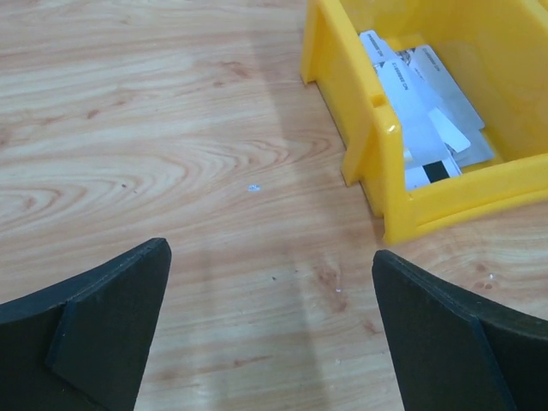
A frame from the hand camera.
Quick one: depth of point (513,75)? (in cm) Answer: 22.6 cm.
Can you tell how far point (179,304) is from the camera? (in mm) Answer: 211 mm.
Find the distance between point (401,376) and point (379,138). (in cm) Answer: 10.3 cm.
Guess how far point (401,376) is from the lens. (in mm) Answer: 119 mm.
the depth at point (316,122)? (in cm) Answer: 26.7 cm.
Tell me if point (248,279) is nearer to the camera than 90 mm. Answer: No.
